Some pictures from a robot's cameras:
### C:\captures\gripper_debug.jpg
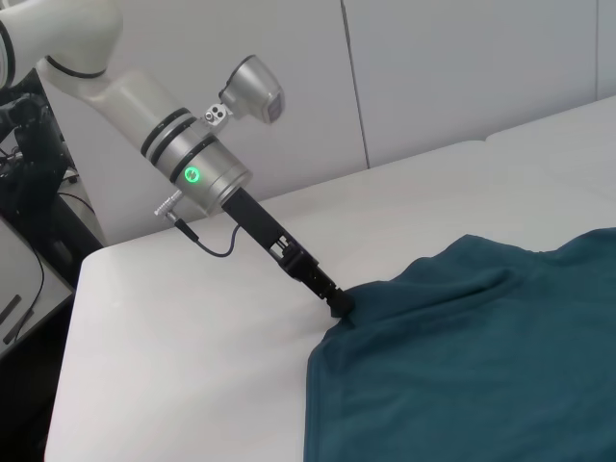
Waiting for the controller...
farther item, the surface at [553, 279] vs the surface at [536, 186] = the surface at [536, 186]
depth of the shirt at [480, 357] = 46 cm
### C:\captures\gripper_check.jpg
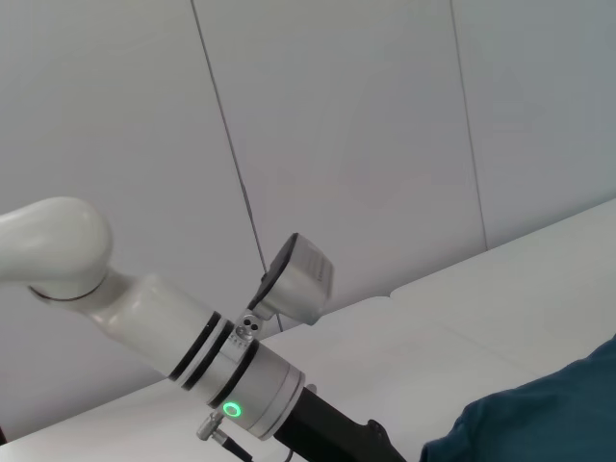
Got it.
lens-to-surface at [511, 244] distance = 101 cm
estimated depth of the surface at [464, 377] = 66 cm
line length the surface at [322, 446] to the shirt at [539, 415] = 25 cm
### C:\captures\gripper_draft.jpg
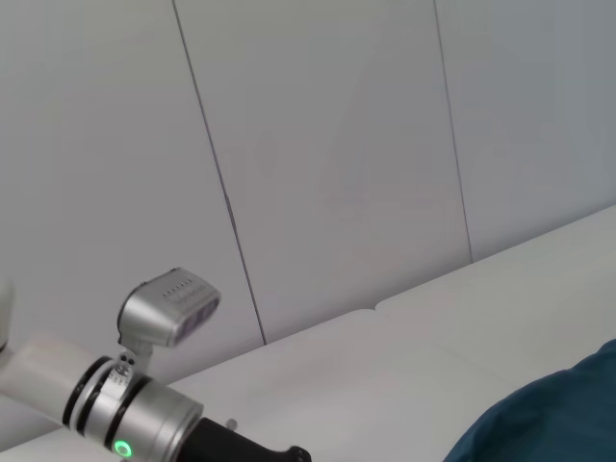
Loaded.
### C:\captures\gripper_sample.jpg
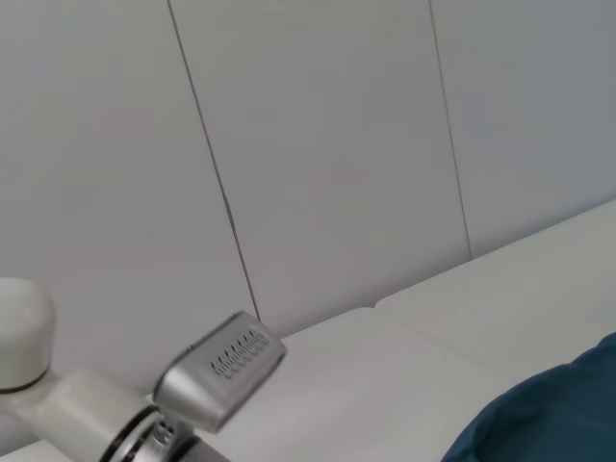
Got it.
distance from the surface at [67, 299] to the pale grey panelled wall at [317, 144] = 40 cm
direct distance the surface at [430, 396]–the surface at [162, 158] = 44 cm
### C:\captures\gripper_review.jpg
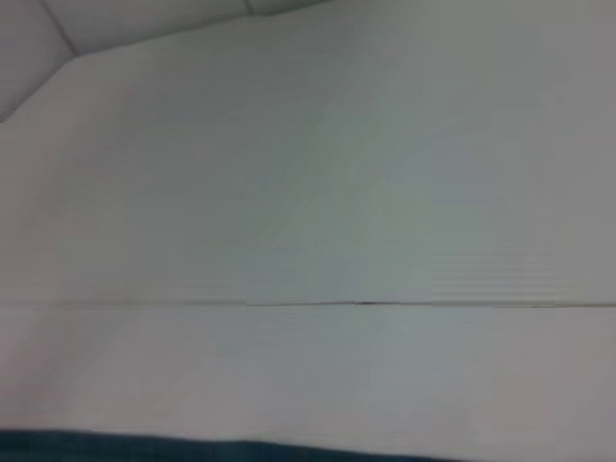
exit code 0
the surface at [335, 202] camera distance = 52 cm
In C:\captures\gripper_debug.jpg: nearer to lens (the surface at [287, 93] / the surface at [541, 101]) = the surface at [287, 93]
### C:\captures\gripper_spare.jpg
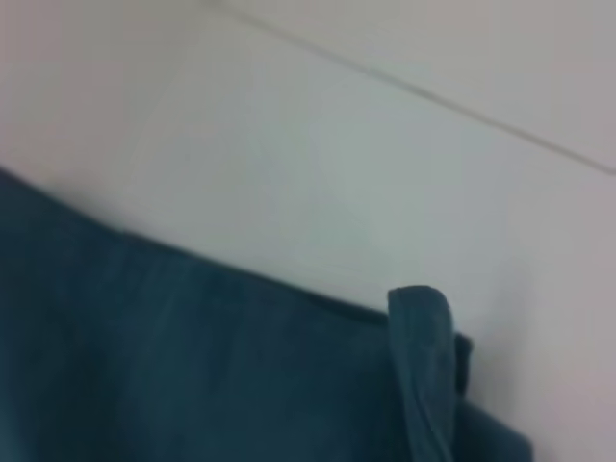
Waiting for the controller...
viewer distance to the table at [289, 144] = 33 cm
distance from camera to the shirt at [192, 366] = 27 cm
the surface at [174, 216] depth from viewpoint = 30 cm
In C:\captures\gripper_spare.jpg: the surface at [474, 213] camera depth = 32 cm
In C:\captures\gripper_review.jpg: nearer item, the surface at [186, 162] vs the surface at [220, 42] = the surface at [186, 162]
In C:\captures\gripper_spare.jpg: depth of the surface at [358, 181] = 32 cm
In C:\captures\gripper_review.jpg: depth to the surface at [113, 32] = 102 cm
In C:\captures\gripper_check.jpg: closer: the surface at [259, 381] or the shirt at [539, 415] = the surface at [259, 381]
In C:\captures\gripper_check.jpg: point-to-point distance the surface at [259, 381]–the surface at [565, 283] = 56 cm
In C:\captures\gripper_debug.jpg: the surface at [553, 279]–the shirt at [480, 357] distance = 12 cm
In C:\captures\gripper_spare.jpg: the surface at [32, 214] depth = 29 cm
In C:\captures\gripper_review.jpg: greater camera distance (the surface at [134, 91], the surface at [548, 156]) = the surface at [134, 91]
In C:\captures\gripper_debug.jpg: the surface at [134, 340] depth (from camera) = 59 cm
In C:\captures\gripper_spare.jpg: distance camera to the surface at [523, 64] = 37 cm
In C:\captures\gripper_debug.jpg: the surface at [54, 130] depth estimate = 144 cm
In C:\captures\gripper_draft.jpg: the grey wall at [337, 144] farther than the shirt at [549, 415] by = 29 cm
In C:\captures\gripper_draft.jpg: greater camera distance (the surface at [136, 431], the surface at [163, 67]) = the surface at [163, 67]
